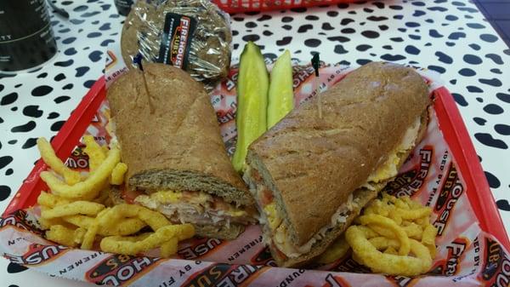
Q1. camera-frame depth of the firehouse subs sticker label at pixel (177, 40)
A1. 45.8 cm.

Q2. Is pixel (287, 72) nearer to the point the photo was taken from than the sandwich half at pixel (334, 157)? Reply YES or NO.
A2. NO.

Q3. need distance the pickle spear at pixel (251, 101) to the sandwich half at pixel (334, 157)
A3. 10.8 cm.

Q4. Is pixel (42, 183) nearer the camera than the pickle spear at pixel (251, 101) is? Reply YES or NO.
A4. YES.

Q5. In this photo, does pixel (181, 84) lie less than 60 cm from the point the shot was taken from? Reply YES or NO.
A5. YES.

